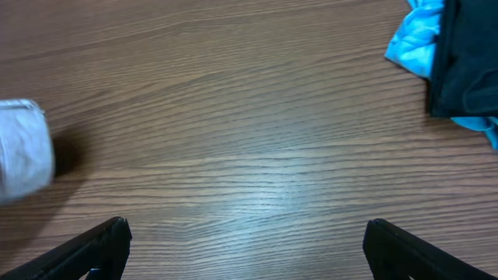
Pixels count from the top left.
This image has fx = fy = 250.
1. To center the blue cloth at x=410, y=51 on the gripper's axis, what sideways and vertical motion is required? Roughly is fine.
Approximately 191 mm to the right and 42 mm up.
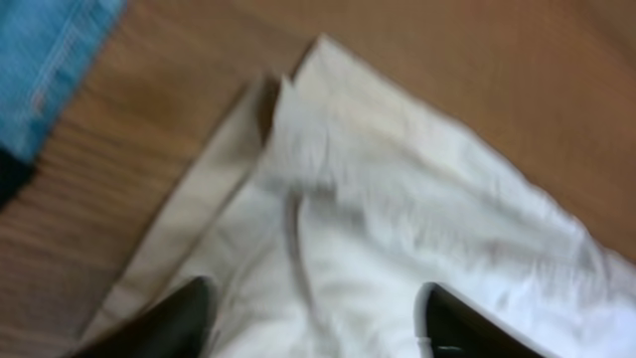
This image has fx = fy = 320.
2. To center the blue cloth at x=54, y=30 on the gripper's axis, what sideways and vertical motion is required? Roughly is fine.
Approximately 129 mm to the left and 69 mm up.
